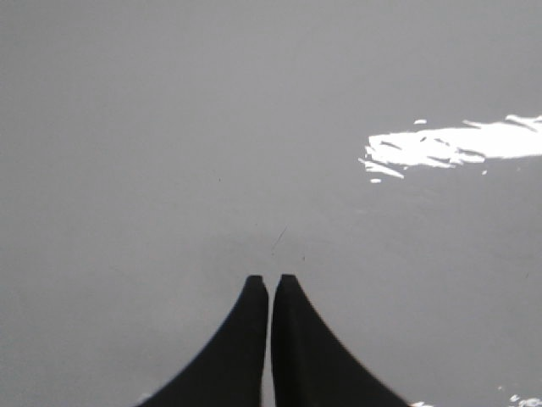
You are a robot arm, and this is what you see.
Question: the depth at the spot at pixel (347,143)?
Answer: About 27.8cm.

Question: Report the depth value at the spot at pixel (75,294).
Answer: About 28.0cm.

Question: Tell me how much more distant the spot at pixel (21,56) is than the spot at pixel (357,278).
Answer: About 10.2cm.

